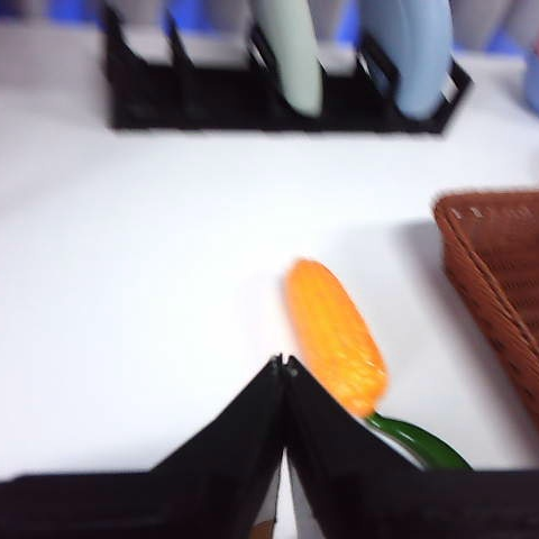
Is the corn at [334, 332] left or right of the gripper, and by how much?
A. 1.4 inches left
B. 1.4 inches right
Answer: B. 1.4 inches right
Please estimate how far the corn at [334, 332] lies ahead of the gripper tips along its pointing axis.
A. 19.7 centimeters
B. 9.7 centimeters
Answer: A. 19.7 centimeters
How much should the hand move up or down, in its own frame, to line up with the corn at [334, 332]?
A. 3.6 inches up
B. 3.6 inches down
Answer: B. 3.6 inches down
